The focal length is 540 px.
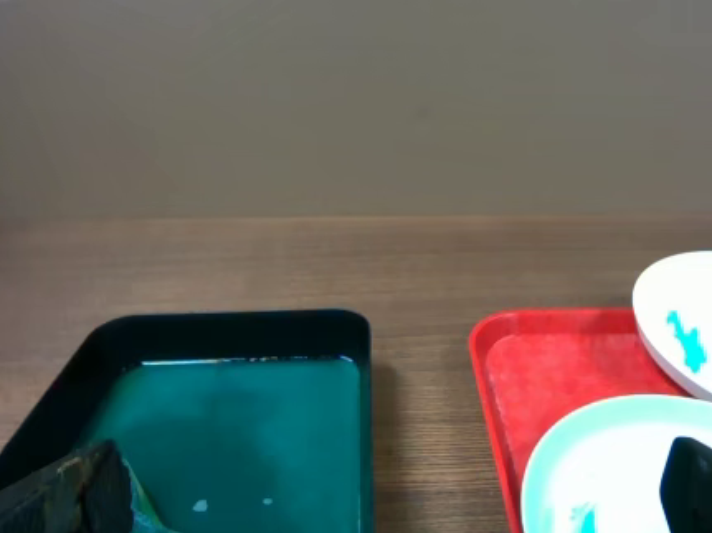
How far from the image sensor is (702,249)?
518mm

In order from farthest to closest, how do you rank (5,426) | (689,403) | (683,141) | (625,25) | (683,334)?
(683,141), (625,25), (683,334), (5,426), (689,403)

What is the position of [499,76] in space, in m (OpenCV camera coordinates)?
(0.142, -0.186, 0.520)

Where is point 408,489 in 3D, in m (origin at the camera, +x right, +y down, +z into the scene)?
(0.029, 0.122, 0.289)

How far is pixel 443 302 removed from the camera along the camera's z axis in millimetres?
452

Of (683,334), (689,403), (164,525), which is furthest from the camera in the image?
(683,334)

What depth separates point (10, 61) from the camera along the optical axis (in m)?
0.55

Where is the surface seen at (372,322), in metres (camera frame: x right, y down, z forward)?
(0.014, 0.045, 0.431)

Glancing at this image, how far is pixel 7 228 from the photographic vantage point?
24.68 inches

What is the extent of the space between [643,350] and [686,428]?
0.09m

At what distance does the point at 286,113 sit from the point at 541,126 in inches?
10.24

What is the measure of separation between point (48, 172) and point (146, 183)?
0.10m

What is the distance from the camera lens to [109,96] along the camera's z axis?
55.5cm

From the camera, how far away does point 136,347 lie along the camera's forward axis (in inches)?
14.81

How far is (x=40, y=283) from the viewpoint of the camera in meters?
0.51

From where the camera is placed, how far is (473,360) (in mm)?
360

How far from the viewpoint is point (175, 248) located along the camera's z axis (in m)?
0.57

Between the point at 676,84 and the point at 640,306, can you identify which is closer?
the point at 640,306

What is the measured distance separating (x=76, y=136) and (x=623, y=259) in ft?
1.87

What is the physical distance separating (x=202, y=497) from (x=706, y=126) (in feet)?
1.88

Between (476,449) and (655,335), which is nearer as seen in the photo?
(476,449)

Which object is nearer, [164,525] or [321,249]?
[164,525]

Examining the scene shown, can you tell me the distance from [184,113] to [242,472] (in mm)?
388
